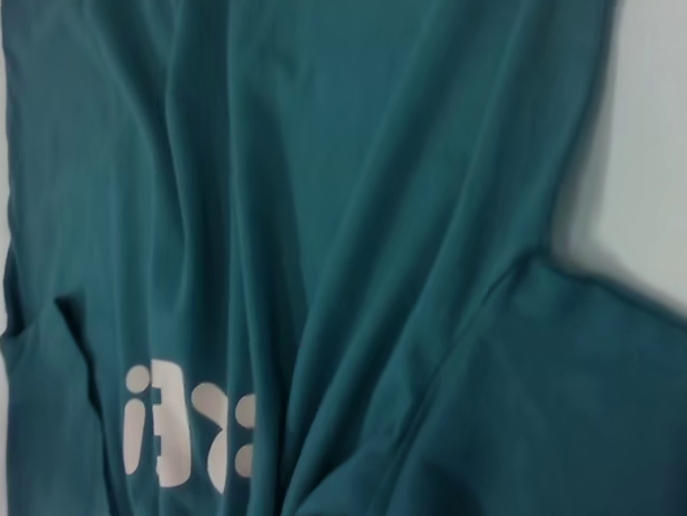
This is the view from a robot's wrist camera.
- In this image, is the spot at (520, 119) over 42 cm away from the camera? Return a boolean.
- false
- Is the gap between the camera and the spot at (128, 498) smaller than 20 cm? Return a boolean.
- false
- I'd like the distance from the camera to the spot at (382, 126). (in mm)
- Approximately 277 mm.
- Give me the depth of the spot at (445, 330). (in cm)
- Close to 24.9 cm.
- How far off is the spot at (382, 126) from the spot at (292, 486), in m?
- approx 0.135 m
